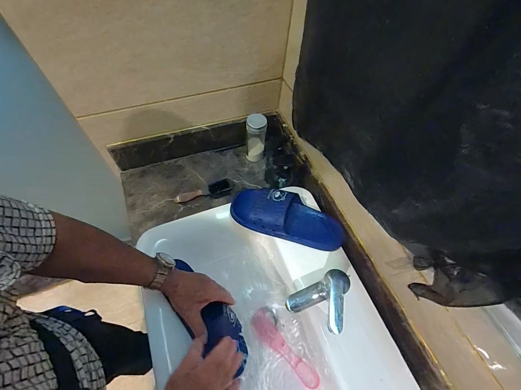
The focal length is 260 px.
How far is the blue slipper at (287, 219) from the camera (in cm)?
60.5
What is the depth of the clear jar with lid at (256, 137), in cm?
78.0
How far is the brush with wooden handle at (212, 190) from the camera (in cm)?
76.4
